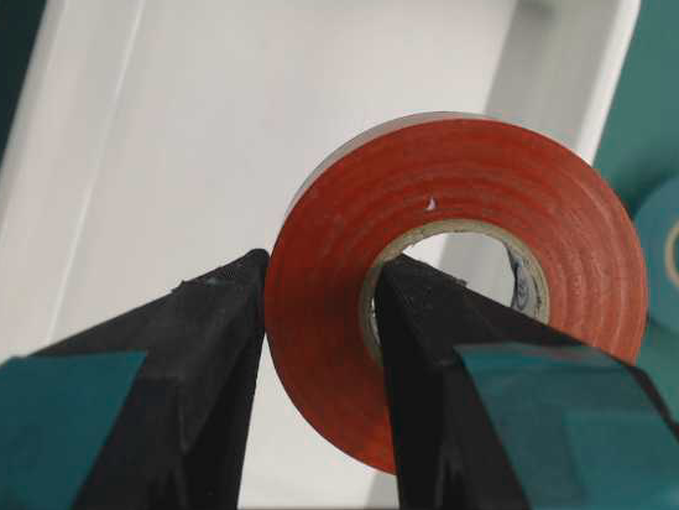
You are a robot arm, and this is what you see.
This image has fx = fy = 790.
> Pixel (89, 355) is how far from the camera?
Around 0.097 m.
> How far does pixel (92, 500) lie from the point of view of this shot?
Around 0.073 m.
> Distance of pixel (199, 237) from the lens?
Looks like 0.353 m.
